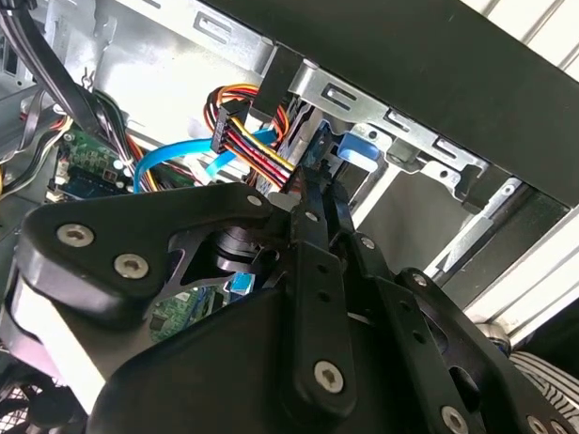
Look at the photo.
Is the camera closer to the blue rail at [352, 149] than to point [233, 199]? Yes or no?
No
